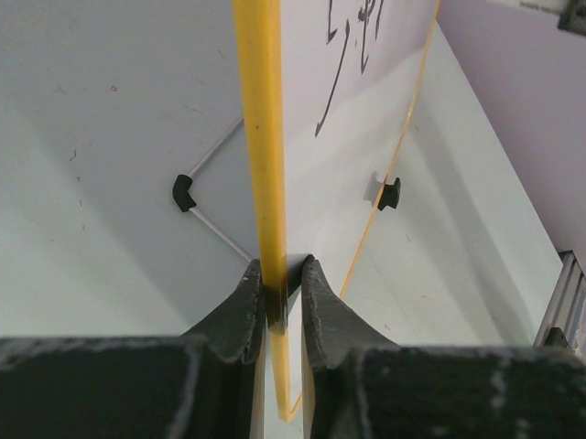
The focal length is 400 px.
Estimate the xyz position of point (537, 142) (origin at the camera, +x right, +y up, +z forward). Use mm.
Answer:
(420, 133, 672)

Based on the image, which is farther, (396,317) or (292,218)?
(396,317)

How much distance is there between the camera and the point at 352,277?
0.352 metres

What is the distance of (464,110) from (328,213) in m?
0.545

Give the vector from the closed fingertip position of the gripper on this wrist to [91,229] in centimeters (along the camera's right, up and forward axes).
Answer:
(-11.6, 1.4, 8.0)

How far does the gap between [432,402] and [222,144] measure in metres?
0.290

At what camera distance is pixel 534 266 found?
1.972 feet

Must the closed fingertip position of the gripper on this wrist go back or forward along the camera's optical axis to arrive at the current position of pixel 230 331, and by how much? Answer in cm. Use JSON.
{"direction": "back", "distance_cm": 6.9}

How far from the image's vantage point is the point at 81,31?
0.261 meters

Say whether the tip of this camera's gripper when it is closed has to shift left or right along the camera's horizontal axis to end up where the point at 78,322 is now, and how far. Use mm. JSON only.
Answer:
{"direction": "left", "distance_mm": 114}

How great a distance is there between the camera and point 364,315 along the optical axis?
1.141 ft

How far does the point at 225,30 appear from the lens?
34.4 cm

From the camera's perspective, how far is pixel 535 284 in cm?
58.2

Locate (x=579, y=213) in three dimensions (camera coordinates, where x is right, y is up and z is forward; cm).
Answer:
(49.7, 1.0, 68.1)

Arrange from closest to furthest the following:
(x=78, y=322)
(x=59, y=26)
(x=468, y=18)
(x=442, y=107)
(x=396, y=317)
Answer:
(x=78, y=322) < (x=59, y=26) < (x=396, y=317) < (x=442, y=107) < (x=468, y=18)

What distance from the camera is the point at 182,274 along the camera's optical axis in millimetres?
255

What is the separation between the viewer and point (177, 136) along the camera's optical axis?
0.926 feet

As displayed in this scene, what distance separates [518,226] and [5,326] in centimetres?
64.4

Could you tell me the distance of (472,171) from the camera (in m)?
0.563

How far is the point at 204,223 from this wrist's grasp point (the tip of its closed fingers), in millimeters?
141

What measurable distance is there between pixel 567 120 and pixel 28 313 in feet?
2.466

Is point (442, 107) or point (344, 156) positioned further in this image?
point (442, 107)

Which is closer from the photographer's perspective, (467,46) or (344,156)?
(344,156)

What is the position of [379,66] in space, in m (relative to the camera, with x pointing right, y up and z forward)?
(0.036, 0.064, 0.165)

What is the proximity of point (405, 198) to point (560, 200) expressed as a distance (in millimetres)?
429

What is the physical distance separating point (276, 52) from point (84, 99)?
228 mm

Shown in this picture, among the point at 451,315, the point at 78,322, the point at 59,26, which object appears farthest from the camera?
the point at 451,315
